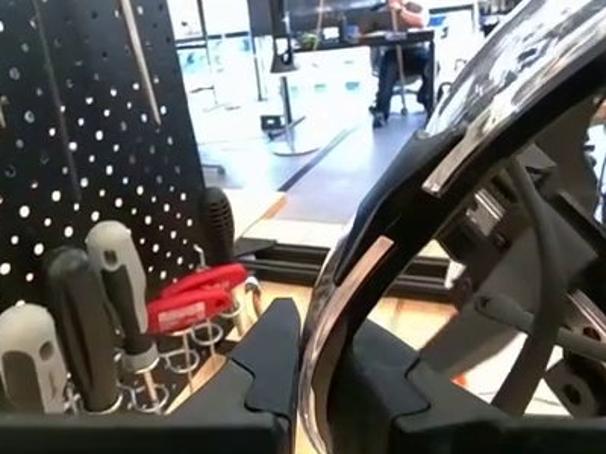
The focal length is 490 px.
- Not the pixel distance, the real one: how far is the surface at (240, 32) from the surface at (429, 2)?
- 5.0 ft
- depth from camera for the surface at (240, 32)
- 13.6 ft
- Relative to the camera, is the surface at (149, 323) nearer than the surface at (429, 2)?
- yep
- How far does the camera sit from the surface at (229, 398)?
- 0.2 ft
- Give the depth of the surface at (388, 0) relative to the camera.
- 12.6 ft
